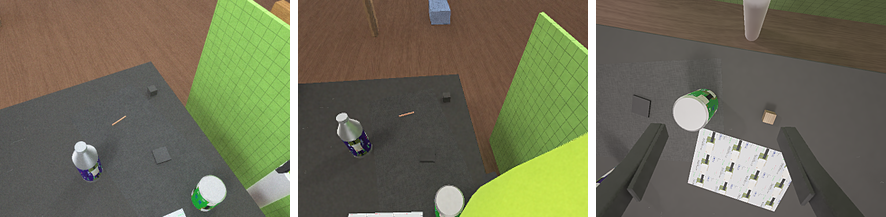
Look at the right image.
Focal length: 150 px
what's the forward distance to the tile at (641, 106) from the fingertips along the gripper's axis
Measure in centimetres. Looks like 28.0cm.
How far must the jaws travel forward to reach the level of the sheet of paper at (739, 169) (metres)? 0.188m.
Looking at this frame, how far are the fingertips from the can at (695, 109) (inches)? Around 7.9in to the can at (695, 109).
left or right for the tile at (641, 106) The answer is left.
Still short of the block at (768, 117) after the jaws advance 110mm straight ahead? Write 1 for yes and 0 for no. 1
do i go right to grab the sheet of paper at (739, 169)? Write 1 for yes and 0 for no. 1
